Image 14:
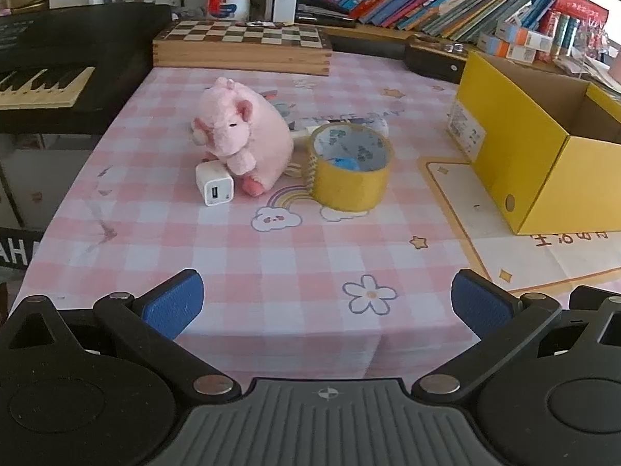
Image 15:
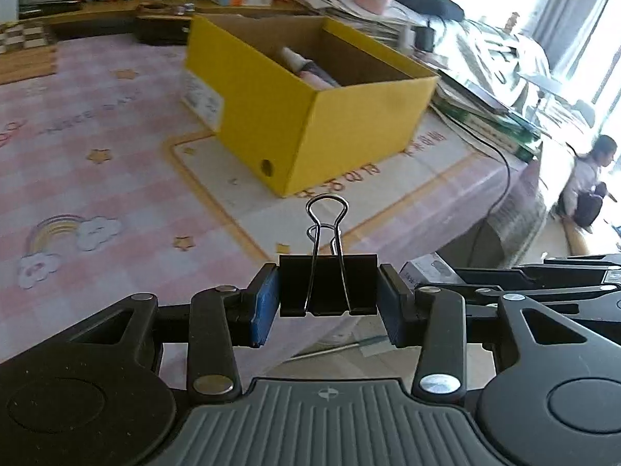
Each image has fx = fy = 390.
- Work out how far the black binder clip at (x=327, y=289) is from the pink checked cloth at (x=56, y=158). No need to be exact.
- 0.34 m
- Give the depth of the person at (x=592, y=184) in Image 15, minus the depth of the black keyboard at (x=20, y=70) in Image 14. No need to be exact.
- 1.61 m
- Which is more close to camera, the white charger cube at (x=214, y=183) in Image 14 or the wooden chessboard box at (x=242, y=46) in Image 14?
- the white charger cube
